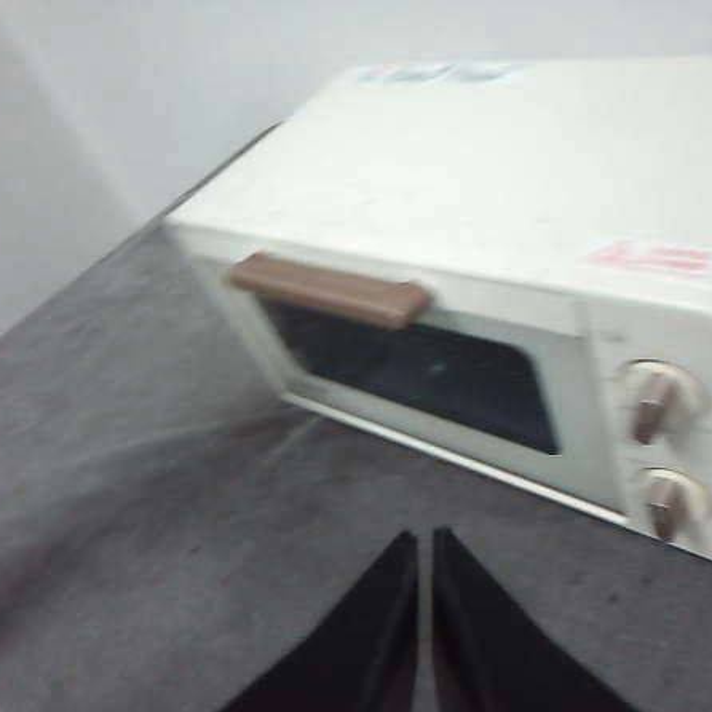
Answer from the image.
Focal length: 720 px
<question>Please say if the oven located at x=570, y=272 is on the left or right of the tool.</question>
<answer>Right</answer>
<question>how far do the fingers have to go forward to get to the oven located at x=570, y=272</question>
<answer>About 19.8 cm</answer>
